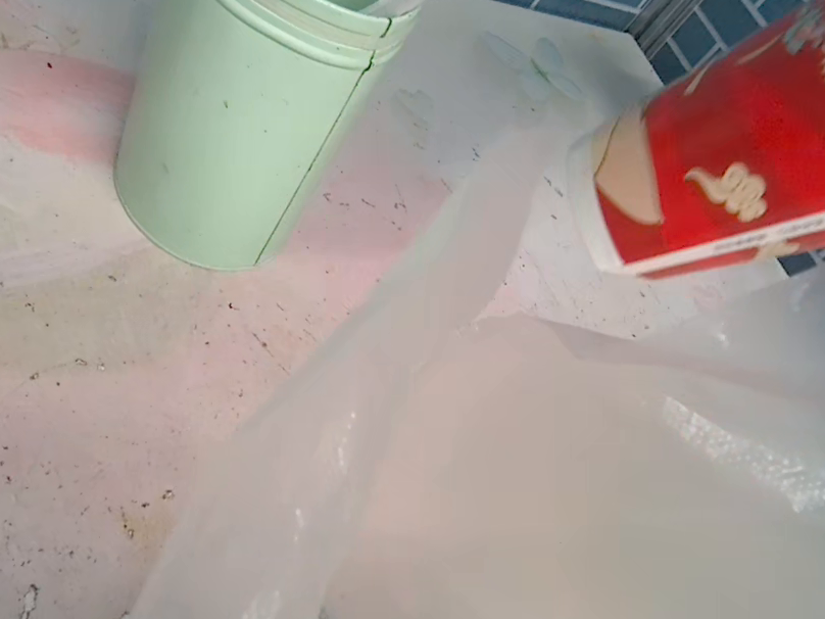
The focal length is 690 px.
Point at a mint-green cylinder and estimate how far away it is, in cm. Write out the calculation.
Position in the image: (267, 55)
Opposite edges: (150, 31), (370, 86)
Apparent size = √((370 - 150)² + (86 - 31)²) = 227 px
Real size ≈ 9.9 cm
Depth = focal length · real size / apparent size = 690 · 9.9 / 227 = 30.1 cm
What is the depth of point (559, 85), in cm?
65.4
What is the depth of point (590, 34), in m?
0.75
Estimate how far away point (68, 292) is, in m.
0.33
